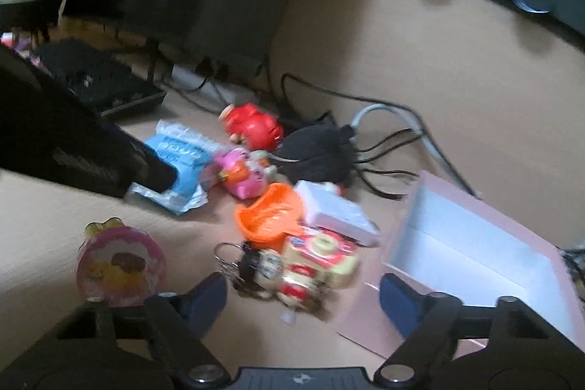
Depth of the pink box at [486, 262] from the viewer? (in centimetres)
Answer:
31.9 centimetres
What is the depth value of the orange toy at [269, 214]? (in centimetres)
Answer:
25.3 centimetres
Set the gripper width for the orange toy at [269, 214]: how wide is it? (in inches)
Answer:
2.2 inches
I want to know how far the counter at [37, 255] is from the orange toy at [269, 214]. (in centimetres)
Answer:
17.9 centimetres
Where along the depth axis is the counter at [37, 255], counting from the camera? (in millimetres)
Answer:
163 millimetres
